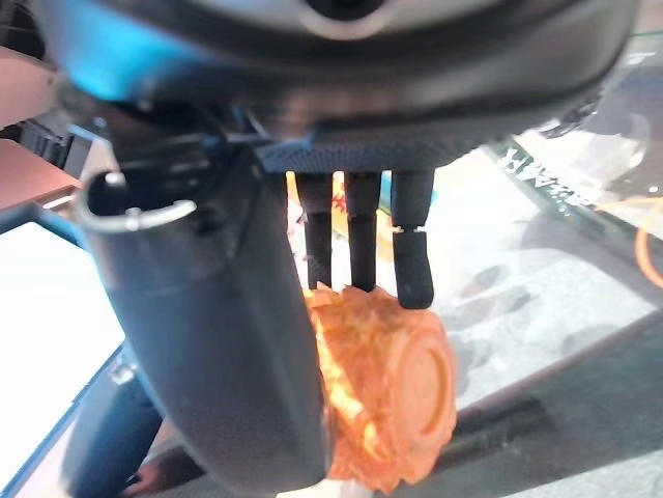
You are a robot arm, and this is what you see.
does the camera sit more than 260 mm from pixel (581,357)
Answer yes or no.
no
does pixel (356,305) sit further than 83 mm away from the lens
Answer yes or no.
yes
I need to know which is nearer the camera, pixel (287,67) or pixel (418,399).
pixel (287,67)
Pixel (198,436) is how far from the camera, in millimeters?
60 mm
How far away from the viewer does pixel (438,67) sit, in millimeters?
41 mm
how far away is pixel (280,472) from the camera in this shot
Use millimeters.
72 mm
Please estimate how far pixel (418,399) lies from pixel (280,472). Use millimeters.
75 mm
